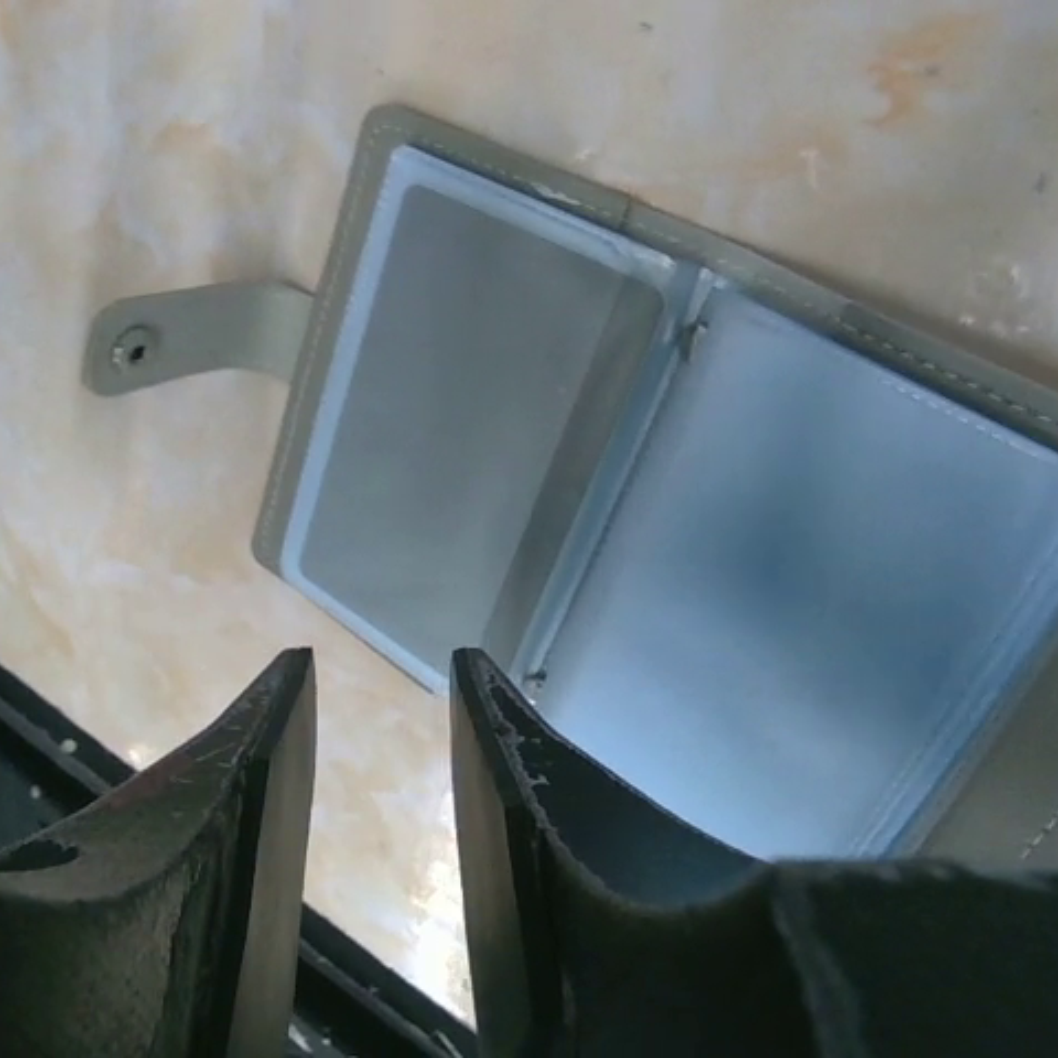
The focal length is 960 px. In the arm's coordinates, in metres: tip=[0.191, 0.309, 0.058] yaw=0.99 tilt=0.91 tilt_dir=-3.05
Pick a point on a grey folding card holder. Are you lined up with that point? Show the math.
Grey folding card holder: pixel (865, 589)
Spot straight below the gripper: (511, 613)
Offset right in the picture ≈ 0.060 m
Offset up in the picture ≈ 0.016 m
Picture right, in the arm's axes = (cos(yaw), sin(yaw)) = (cos(0.99), sin(0.99)) = (0.549, 0.836)
Picture up, in the arm's axes = (-sin(yaw), cos(yaw)) = (-0.836, 0.549)
Move = offset right × picture right + offset up × picture up = 0.060 × (0.549, 0.836) + 0.016 × (-0.836, 0.549) = (0.020, 0.059) m
Target = tip + move = (0.191, 0.309) + (0.020, 0.059) = (0.211, 0.368) m
Distance to move = √(0.020² + 0.059²) = 0.062 m
Lined up (within 0.02 m)? 0.062 ≥ 0.02, so no
